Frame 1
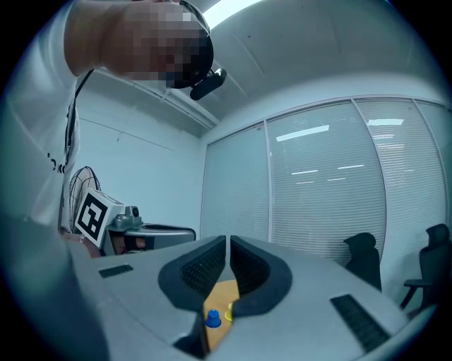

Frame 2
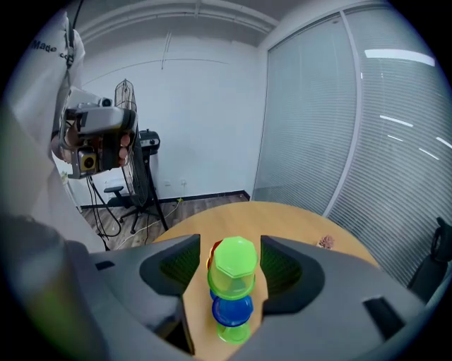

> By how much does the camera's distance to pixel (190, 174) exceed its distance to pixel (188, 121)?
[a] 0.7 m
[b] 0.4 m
[b] 0.4 m
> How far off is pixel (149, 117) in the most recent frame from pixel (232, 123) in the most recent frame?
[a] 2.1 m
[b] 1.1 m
[b] 1.1 m
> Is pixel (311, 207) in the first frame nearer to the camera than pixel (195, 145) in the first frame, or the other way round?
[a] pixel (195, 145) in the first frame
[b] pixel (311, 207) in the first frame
[b] pixel (311, 207) in the first frame
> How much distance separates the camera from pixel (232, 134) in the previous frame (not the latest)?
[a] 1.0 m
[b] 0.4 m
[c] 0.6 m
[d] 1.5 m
[d] 1.5 m
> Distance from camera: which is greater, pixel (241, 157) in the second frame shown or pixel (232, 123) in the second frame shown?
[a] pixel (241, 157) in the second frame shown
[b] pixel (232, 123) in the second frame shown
[a] pixel (241, 157) in the second frame shown
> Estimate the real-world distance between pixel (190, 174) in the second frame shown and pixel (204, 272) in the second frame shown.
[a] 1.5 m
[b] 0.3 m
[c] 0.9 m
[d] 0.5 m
[a] 1.5 m
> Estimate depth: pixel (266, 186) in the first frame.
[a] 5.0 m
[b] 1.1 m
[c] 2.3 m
[b] 1.1 m
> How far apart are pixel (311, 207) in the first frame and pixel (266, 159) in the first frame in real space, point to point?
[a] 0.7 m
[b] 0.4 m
[a] 0.7 m
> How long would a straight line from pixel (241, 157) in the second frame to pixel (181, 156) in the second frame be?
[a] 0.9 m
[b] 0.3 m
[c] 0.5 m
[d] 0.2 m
[a] 0.9 m
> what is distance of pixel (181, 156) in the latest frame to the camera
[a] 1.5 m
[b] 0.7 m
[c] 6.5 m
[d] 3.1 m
[a] 1.5 m
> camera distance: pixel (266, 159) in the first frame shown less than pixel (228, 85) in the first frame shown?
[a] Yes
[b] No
[a] Yes
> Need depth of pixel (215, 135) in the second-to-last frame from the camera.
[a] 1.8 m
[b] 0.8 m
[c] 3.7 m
[a] 1.8 m
